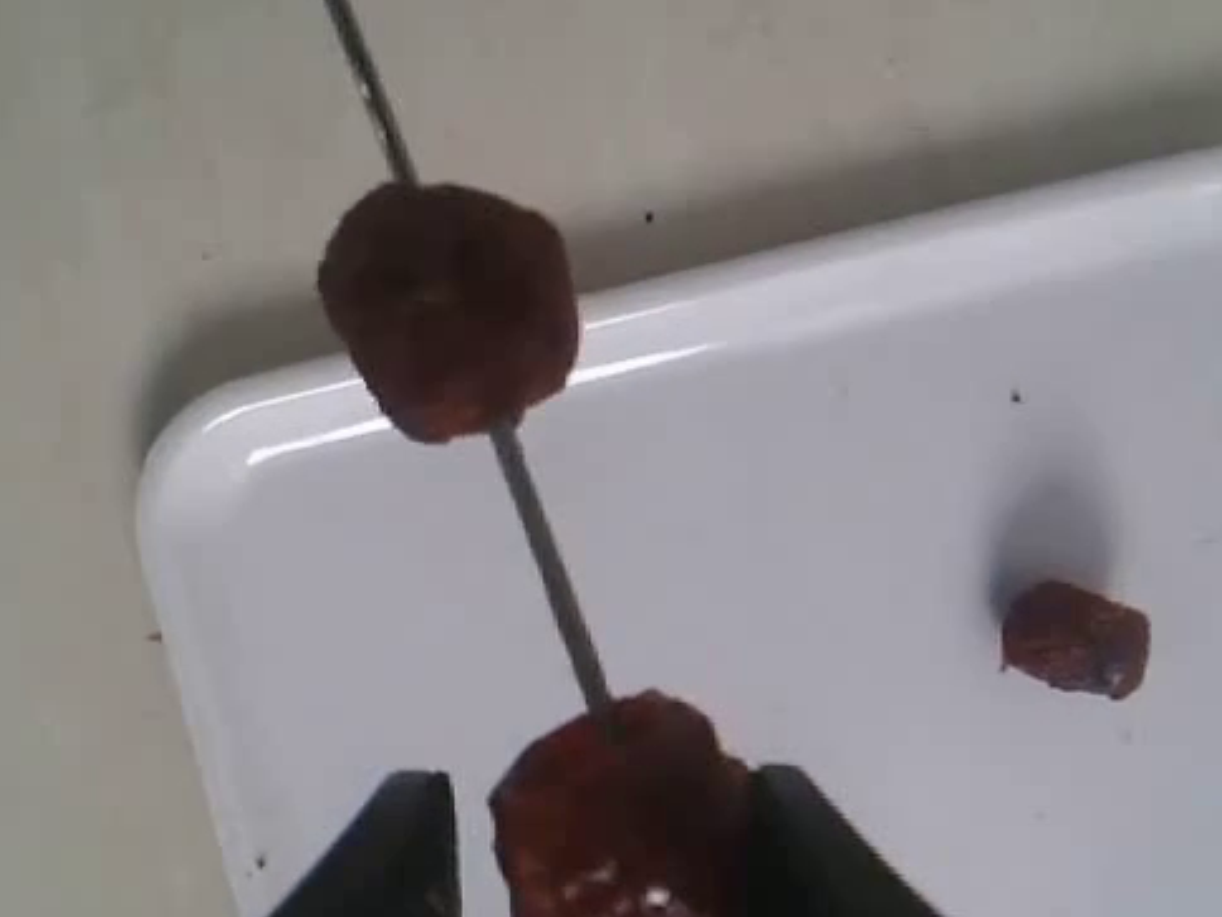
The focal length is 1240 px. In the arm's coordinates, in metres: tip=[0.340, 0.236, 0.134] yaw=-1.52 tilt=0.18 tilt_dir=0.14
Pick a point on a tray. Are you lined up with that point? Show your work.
Tray: at (806, 455)
Spot straight below the gripper: (597, 864)
Offset right in the image ≈ 0.045 m
Offset up in the image ≈ 0.022 m
Image right, in the arm's axes = (cos(yaw), sin(yaw)) = (cos(-1.52), sin(-1.52)) = (0.051, -0.999)
Image up, in the arm's axes = (-sin(yaw), cos(yaw)) = (0.999, 0.051)
Move = offset right × image right + offset up × image up = 0.045 × (0.051, -0.999) + 0.022 × (0.999, 0.051) = (0.024, -0.044) m
New position = tip + move = (0.340, 0.236) + (0.024, -0.044) = (0.364, 0.192) m
Distance to move = √(0.024² + (-0.044)²) = 0.050 m
Lined up (within 0.02 m)? 0.050 ≥ 0.02, so no
